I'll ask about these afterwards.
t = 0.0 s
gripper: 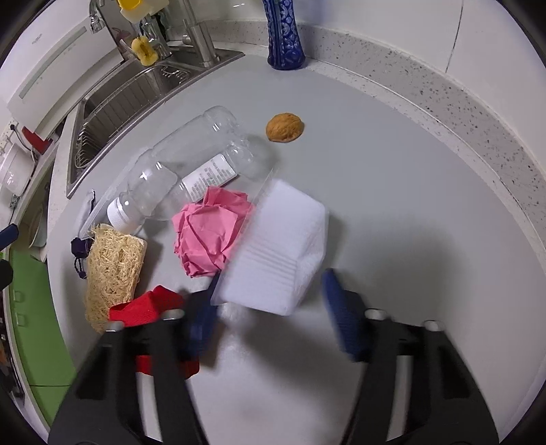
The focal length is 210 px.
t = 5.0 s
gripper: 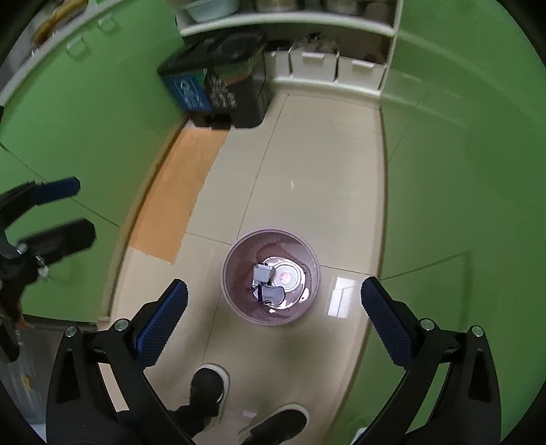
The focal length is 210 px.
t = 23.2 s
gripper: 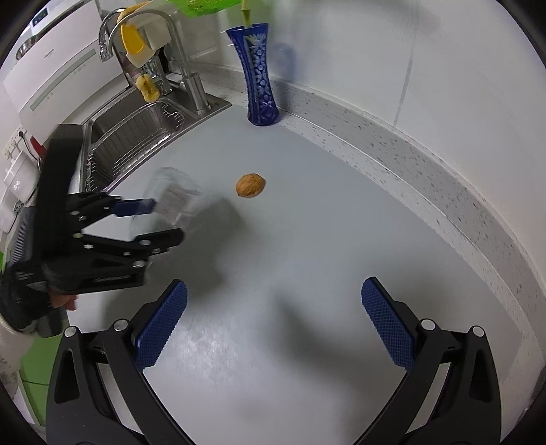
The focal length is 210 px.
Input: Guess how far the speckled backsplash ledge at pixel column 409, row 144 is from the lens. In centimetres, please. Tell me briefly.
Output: 20 centimeters from the camera.
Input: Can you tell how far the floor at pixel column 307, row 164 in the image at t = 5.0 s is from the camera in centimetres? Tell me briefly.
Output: 74 centimeters from the camera.
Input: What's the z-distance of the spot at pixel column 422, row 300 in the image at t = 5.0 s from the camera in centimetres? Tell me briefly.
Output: The depth is 27 centimeters.
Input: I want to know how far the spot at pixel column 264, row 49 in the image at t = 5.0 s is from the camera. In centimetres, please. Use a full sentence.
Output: The camera is 60 centimeters from the spot at pixel column 264, row 49 in the image at t = 5.0 s.
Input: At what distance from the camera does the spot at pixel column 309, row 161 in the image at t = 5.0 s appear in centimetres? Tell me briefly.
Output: Roughly 75 centimeters from the viewpoint.
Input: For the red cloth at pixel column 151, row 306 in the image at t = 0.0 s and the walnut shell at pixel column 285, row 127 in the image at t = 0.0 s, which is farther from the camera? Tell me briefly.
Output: The more distant is the walnut shell.
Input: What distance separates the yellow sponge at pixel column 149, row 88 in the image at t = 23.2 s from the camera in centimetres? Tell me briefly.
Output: I'd estimate 42 centimeters.
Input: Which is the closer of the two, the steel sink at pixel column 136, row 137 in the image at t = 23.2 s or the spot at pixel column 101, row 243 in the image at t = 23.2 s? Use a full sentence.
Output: That would be the spot at pixel column 101, row 243 in the image at t = 23.2 s.
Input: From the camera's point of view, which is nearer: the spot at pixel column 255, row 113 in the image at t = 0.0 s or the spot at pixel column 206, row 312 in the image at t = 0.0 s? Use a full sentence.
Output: The spot at pixel column 206, row 312 in the image at t = 0.0 s is nearer the lens.
